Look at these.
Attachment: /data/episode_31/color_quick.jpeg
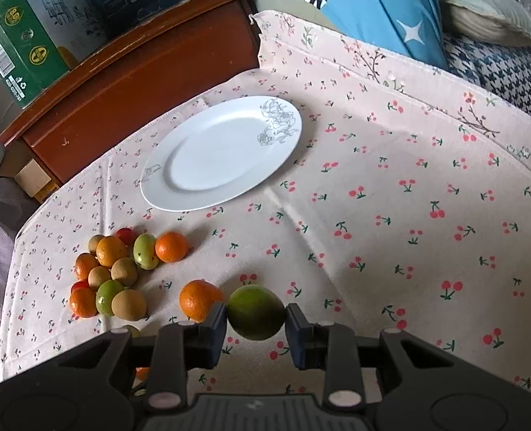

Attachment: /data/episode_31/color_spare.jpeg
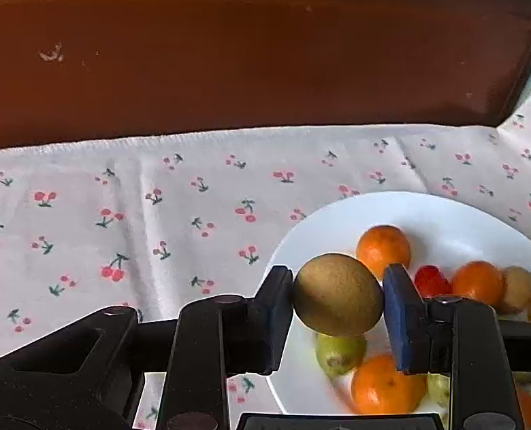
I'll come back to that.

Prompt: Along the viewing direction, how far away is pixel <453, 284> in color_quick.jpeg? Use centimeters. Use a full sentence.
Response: The z-distance from the camera to pixel <453, 284> in color_quick.jpeg is 16.8 cm.

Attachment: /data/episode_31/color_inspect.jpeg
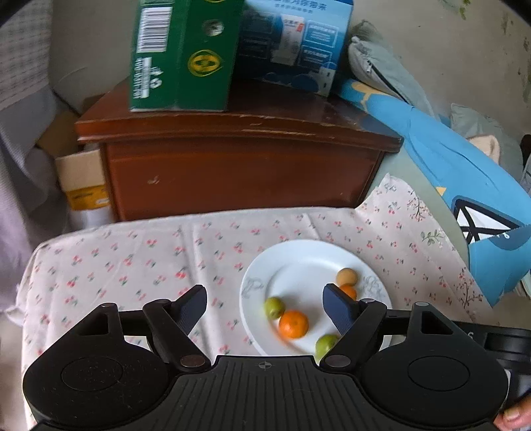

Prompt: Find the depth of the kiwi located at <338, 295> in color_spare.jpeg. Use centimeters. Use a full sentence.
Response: Along the camera's viewing axis, the kiwi located at <338, 295> in color_spare.jpeg is 14.3 cm out.

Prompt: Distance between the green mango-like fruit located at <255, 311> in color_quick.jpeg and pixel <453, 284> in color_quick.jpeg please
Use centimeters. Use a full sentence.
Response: The actual distance between the green mango-like fruit located at <255, 311> in color_quick.jpeg and pixel <453, 284> in color_quick.jpeg is close to 13.2 cm.

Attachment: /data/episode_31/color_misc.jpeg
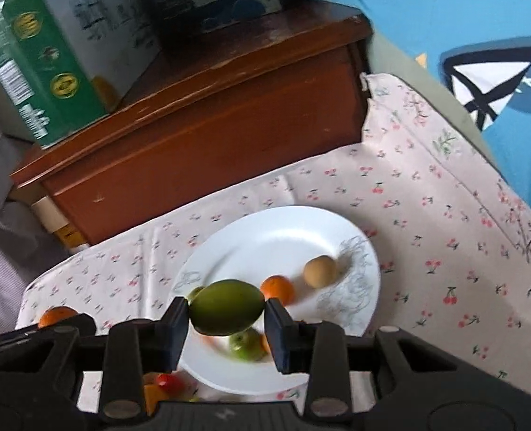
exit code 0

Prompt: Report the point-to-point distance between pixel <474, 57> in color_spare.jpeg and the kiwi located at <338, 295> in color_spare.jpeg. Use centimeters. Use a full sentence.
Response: Measured point to point, pixel <474, 57> in color_spare.jpeg and the kiwi located at <338, 295> in color_spare.jpeg are 29.6 cm apart.

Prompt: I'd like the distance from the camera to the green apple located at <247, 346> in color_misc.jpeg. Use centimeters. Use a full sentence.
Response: In camera coordinates, the green apple located at <247, 346> in color_misc.jpeg has a depth of 25.8 cm.

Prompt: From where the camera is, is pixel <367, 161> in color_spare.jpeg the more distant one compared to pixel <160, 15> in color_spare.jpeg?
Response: yes

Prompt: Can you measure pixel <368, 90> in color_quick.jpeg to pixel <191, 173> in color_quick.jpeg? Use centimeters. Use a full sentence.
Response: The estimated distance from pixel <191, 173> in color_quick.jpeg to pixel <368, 90> in color_quick.jpeg is 21.7 cm.

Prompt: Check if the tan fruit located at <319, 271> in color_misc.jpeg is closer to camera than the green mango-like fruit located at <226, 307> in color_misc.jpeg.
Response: no

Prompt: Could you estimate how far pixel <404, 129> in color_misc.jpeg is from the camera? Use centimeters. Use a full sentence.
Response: The distance from the camera to pixel <404, 129> in color_misc.jpeg is 34.4 cm.

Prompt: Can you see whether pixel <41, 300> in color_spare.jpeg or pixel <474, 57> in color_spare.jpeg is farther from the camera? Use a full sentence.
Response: Of the two, pixel <41, 300> in color_spare.jpeg and pixel <474, 57> in color_spare.jpeg, the farther is pixel <474, 57> in color_spare.jpeg.

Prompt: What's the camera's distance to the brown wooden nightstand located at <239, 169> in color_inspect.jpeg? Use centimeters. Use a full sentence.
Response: The range from the camera to the brown wooden nightstand located at <239, 169> in color_inspect.jpeg is 33.5 cm.

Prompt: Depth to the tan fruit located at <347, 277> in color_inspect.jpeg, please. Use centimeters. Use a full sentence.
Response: The tan fruit located at <347, 277> in color_inspect.jpeg sits 31.8 cm from the camera.

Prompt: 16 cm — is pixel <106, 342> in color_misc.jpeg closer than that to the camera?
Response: yes

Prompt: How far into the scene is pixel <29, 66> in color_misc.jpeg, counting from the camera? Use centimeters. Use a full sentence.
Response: Seen from the camera, pixel <29, 66> in color_misc.jpeg lies at a depth of 30.1 cm.

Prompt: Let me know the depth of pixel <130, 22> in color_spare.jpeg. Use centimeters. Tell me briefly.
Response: Pixel <130, 22> in color_spare.jpeg is at a depth of 26.8 cm.

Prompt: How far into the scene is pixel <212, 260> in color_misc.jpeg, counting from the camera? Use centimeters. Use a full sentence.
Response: The z-distance from the camera to pixel <212, 260> in color_misc.jpeg is 36.9 cm.

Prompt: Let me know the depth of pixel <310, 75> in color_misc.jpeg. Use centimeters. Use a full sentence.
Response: The distance between the lens and pixel <310, 75> in color_misc.jpeg is 38.4 cm.

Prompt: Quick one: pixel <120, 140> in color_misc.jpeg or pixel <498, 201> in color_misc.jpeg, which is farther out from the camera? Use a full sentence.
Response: Out of pixel <498, 201> in color_misc.jpeg and pixel <120, 140> in color_misc.jpeg, the one further from the camera is pixel <120, 140> in color_misc.jpeg.

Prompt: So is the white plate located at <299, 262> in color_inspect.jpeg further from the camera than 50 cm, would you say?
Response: no

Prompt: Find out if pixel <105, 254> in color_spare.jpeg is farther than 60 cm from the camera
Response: no

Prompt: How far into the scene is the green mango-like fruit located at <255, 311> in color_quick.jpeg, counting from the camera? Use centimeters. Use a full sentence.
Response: Along the camera's viewing axis, the green mango-like fruit located at <255, 311> in color_quick.jpeg is 12.9 cm out.

